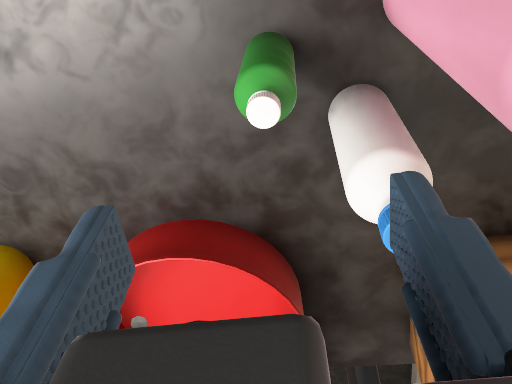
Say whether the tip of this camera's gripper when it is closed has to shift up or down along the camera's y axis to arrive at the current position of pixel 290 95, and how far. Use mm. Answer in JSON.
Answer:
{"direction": "up", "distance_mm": 82}

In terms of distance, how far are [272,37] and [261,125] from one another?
13.5cm

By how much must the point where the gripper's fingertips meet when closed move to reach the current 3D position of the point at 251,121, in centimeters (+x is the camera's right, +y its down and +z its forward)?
(-0.3, -6.0, 16.2)

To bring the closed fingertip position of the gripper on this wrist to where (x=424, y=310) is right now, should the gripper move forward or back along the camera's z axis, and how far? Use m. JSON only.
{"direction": "back", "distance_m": 0.037}

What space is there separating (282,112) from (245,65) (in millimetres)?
48

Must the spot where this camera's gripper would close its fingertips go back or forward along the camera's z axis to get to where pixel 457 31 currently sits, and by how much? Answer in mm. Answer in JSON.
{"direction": "forward", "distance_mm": 81}

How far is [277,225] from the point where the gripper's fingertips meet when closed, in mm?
399

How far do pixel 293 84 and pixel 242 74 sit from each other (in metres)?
0.039

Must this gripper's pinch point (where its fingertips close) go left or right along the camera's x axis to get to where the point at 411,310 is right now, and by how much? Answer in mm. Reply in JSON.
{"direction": "right", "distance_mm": 43}

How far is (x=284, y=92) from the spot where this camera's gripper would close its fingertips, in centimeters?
20.0

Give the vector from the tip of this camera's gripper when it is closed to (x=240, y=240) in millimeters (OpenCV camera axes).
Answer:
(-18, 45, 377)

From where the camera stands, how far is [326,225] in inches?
21.71

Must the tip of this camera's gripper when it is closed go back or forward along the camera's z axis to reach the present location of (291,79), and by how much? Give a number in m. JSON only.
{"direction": "forward", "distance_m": 0.184}

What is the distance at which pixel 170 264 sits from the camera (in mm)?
589

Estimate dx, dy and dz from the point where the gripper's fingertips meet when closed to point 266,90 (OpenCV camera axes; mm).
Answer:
(8, -82, 164)

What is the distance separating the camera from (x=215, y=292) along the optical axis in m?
0.608

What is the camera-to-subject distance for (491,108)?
213 mm

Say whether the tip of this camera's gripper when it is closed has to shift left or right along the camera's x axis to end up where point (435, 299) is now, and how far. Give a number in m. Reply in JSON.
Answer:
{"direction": "right", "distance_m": 0.040}

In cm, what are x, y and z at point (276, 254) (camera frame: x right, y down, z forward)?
(2.5, 7.6, 56.4)

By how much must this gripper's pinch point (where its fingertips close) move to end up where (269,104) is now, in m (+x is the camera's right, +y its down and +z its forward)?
(0.010, -0.070, 0.155)
